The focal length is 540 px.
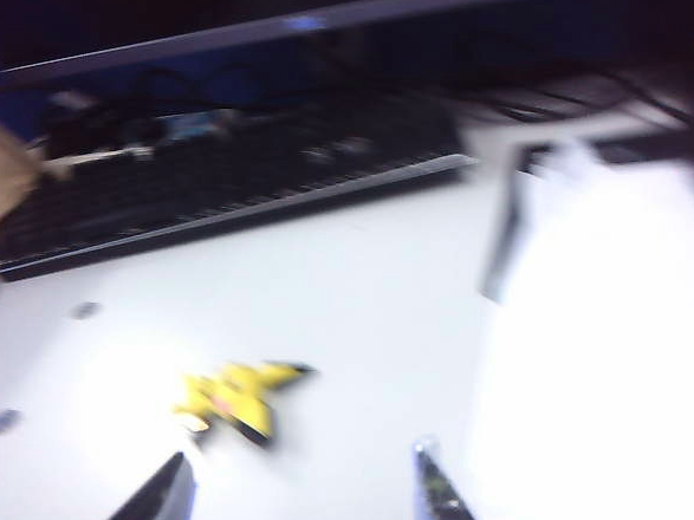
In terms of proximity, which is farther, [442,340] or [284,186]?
[284,186]

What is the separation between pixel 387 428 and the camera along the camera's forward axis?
289 millimetres

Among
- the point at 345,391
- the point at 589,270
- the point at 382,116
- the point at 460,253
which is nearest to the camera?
the point at 345,391

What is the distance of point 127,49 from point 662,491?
501mm

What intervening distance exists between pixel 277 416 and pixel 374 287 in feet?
0.374

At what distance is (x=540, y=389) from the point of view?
28.6 cm

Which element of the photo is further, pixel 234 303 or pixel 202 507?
pixel 234 303

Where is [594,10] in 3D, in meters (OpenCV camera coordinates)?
(0.241, -0.244, 0.519)

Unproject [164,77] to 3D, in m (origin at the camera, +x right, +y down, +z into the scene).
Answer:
(-0.200, -0.201, 0.592)

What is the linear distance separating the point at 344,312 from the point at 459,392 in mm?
101

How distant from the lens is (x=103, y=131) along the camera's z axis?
1.956ft

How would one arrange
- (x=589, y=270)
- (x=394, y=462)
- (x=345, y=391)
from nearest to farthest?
(x=394, y=462)
(x=345, y=391)
(x=589, y=270)

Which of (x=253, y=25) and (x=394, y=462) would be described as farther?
(x=253, y=25)

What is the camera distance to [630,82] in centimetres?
52.7

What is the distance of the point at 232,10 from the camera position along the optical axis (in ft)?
1.443

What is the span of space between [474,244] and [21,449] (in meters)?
0.324

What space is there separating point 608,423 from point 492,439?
0.056 meters

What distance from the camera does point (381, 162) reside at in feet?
1.449

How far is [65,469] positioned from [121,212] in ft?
0.753

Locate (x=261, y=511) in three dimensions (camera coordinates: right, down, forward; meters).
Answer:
(-0.042, 0.123, 0.268)

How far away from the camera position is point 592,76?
556 mm

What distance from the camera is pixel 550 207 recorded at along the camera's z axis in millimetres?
404

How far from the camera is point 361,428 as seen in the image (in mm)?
292
